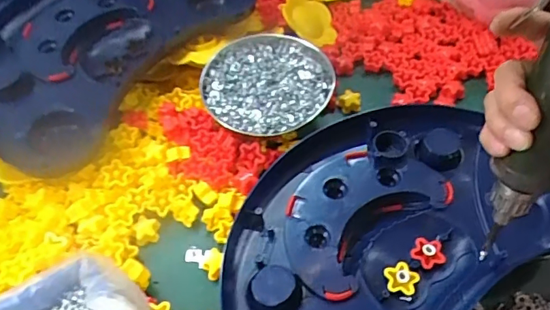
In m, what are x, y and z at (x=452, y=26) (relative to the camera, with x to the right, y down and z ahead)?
(0.224, -0.162, 0.610)

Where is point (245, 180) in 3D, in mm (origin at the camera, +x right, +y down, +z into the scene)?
(-27, 24, 443)

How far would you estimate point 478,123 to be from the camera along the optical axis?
17.51 inches

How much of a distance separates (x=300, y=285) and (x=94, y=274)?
0.153m

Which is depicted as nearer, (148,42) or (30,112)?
(30,112)

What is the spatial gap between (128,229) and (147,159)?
2.71 inches

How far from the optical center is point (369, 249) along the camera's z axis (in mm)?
401

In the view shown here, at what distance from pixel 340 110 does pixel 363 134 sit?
75 mm

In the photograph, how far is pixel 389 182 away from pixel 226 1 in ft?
0.904

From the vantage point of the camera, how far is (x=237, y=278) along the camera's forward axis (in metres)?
0.376

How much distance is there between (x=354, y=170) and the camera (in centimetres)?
43.7

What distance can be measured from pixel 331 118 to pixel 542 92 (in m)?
0.249

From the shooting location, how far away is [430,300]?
1.219ft

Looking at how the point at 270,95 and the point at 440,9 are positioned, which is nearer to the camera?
the point at 270,95

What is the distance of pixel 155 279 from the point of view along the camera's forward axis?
0.405 m

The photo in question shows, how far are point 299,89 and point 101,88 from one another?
0.197m

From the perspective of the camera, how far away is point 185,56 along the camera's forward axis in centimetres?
50.9

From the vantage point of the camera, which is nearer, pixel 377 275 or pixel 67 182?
pixel 377 275

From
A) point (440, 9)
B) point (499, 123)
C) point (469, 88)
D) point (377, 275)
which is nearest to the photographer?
point (499, 123)

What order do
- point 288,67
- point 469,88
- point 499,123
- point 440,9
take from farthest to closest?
point 440,9
point 469,88
point 288,67
point 499,123

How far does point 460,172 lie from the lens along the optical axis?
433 millimetres

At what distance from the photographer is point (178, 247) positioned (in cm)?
43.5

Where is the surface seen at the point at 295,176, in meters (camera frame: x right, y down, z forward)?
(0.018, 0.019, 0.435)
